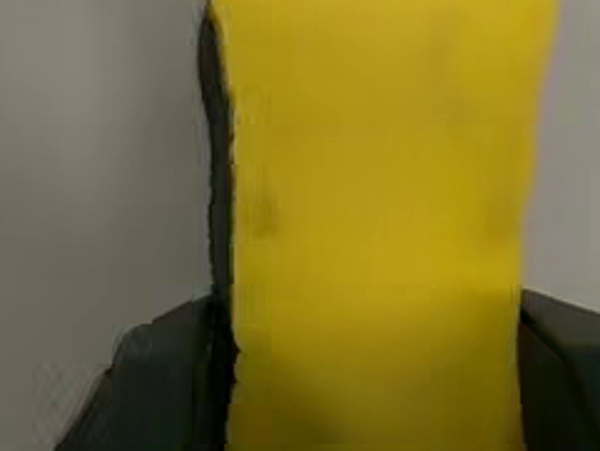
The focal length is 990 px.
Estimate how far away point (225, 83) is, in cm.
9.3
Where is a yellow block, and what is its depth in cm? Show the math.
Location: (384, 46)
Opposite edges: (233, 258), (519, 269)
Span in pixels = √((519 − 233)² + (269 − 258)²) = 286 px
Real span ≈ 2.7 cm
Depth = focal length × real span / span in pixels = 990 × 2.7 / 286 = 9.3 cm
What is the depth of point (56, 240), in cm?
11.4
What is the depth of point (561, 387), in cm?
8.1
